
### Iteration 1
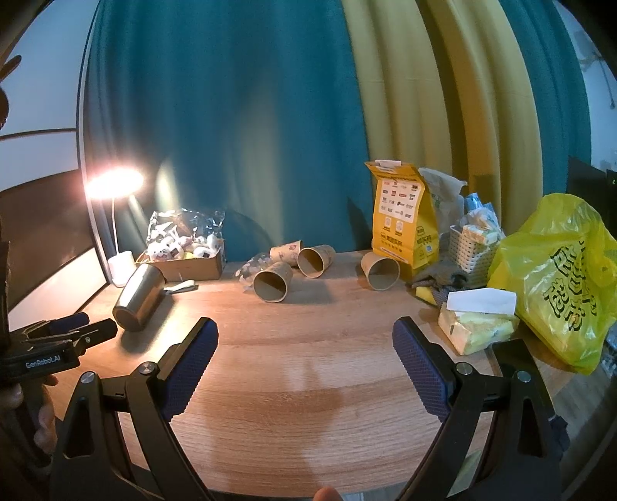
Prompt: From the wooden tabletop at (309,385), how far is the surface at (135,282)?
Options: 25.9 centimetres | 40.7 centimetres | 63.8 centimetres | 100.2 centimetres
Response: 40.7 centimetres

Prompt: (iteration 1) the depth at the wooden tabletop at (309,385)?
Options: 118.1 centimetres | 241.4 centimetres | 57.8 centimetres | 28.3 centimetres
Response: 28.3 centimetres


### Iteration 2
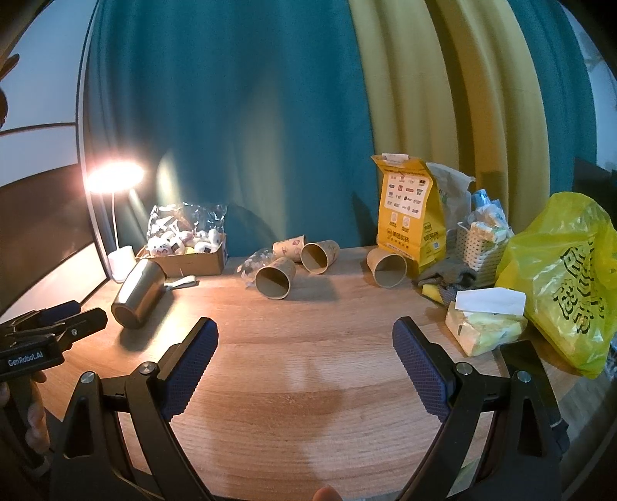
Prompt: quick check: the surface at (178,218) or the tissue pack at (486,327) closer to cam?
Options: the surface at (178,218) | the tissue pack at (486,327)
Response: the tissue pack at (486,327)

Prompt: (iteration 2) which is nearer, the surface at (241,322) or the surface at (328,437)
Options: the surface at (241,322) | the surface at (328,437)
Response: the surface at (328,437)

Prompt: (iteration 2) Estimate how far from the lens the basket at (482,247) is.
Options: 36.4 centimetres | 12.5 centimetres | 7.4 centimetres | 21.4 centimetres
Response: 36.4 centimetres

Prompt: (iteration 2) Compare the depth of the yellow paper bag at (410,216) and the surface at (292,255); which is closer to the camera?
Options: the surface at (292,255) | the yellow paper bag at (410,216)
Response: the yellow paper bag at (410,216)

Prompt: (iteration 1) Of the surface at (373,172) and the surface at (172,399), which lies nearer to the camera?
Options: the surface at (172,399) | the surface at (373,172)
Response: the surface at (172,399)

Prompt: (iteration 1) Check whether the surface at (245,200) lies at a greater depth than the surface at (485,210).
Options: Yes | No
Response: Yes

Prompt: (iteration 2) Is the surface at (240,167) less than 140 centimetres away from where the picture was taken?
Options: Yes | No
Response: Yes

